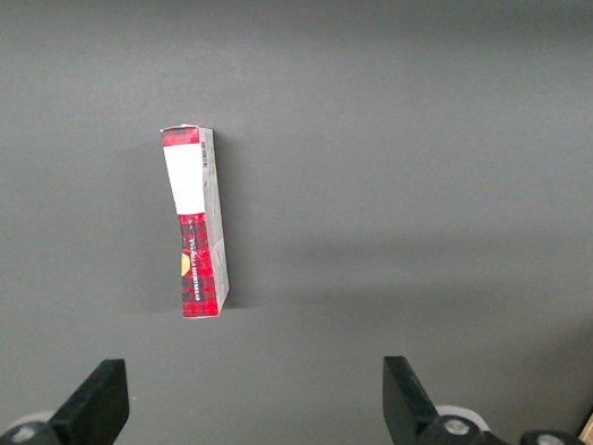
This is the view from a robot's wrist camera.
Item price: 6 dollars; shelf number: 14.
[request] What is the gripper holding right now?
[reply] Nothing
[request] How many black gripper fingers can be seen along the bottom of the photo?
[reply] Two
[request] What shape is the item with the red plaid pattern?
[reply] It is a long, narrow rectangular box.
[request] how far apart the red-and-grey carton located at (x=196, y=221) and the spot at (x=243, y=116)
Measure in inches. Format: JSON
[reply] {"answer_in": 5.4}
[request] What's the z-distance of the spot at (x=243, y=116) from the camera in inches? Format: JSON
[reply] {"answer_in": 19.8}
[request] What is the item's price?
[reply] 6 dollars
